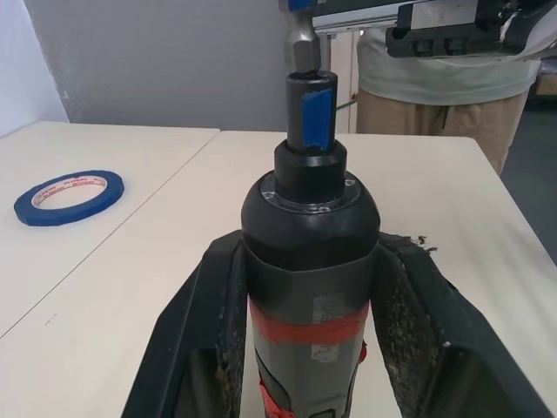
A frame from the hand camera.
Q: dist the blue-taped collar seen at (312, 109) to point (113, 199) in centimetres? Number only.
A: 38.1
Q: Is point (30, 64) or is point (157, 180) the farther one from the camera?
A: point (30, 64)
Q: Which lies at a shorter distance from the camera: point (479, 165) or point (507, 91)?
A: point (479, 165)
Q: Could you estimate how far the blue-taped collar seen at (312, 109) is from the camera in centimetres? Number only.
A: 6.9
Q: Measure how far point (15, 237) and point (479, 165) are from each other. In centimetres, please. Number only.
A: 54.4
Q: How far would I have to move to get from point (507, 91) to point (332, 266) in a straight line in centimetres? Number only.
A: 95.9
